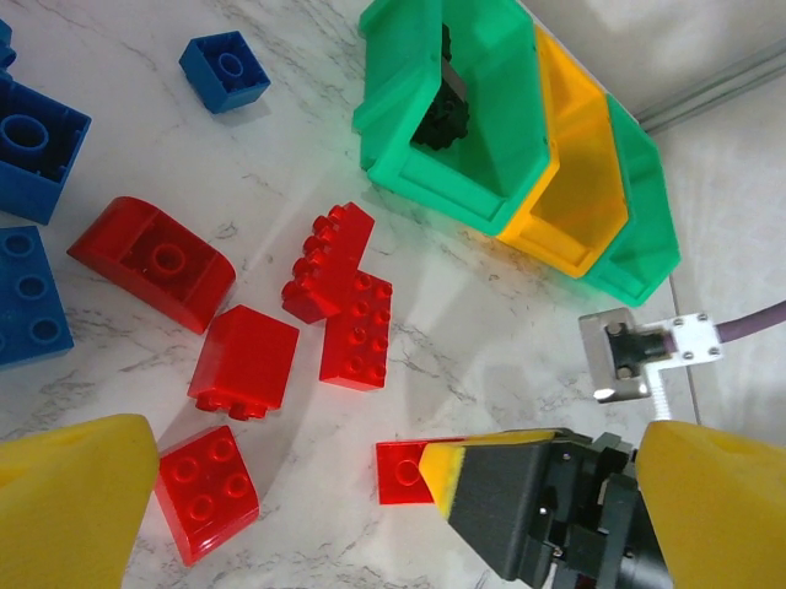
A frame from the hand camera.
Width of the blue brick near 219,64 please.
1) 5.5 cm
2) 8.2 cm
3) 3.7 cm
3

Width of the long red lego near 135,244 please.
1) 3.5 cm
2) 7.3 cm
1

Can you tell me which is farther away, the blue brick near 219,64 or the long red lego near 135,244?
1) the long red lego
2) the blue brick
2

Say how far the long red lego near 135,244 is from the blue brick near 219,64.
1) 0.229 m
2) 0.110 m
2

